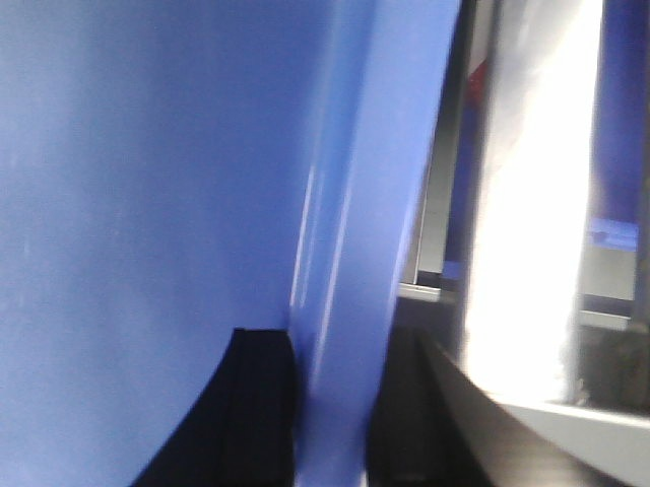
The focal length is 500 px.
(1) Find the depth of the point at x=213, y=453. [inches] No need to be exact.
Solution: Close to 3 inches.
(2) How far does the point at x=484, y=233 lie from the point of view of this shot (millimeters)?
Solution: That's 166 millimeters.
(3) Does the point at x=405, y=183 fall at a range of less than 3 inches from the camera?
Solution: No.
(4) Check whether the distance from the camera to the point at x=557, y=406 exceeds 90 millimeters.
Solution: Yes.
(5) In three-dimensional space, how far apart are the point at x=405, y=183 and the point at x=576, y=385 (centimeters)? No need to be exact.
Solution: I get 11 centimeters.
